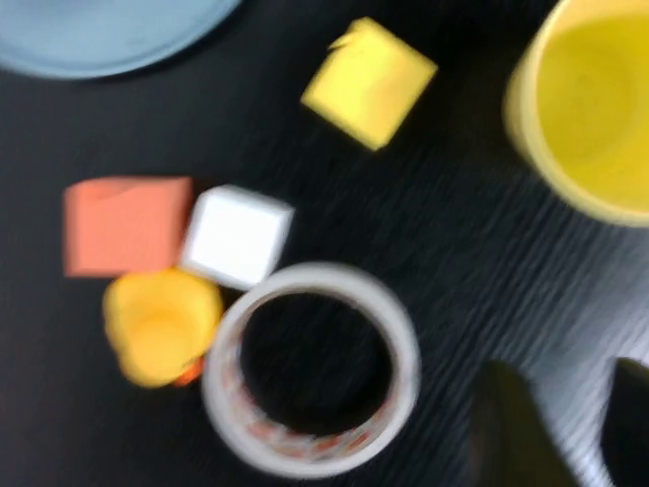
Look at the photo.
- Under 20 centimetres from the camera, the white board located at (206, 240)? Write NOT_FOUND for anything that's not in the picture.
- NOT_FOUND
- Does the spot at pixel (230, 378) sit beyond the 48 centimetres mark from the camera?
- no
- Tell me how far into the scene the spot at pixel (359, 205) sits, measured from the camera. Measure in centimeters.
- 28.8 centimetres
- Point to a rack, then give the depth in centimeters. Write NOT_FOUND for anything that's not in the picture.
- NOT_FOUND
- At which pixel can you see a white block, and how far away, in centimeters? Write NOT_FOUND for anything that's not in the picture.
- (234, 234), 27.8 centimetres
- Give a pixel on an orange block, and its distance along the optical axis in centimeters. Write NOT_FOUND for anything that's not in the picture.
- (126, 223), 27.3 centimetres
